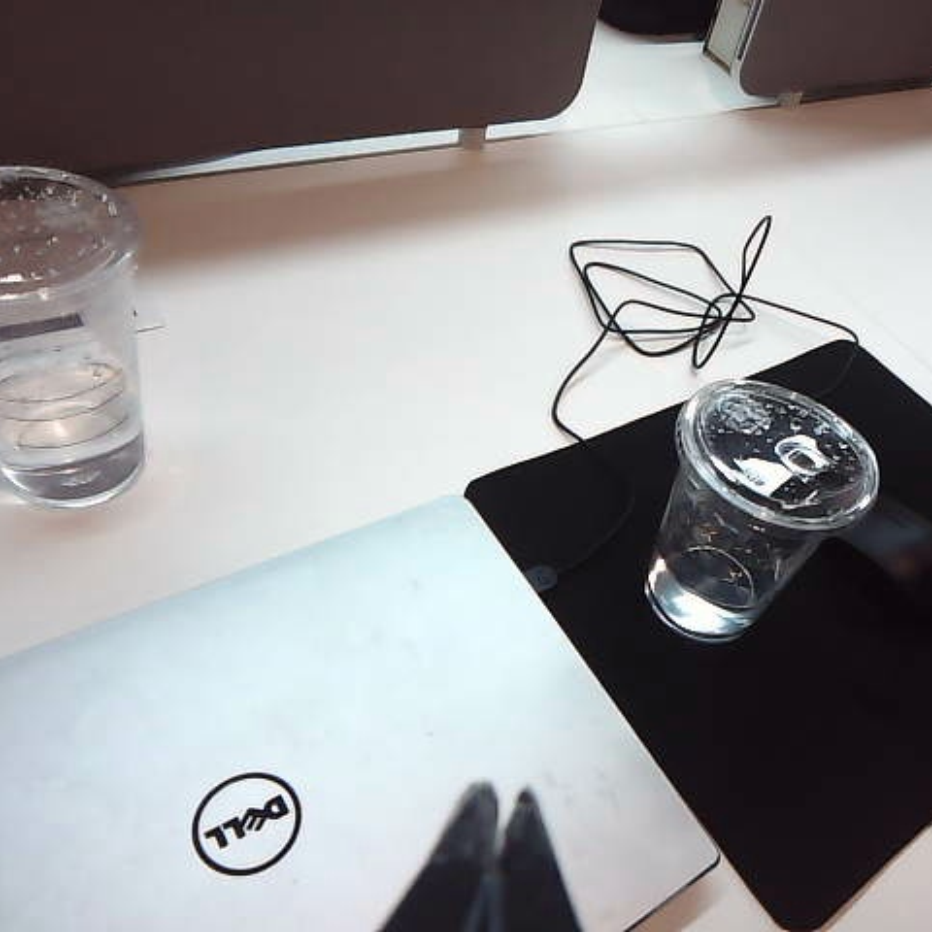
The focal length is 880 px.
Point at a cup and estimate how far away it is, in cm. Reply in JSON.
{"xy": [43, 241], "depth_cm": 36.5}
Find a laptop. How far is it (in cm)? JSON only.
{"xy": [247, 752], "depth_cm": 36.9}
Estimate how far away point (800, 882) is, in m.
0.40
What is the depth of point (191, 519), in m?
0.46
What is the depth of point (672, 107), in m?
0.92
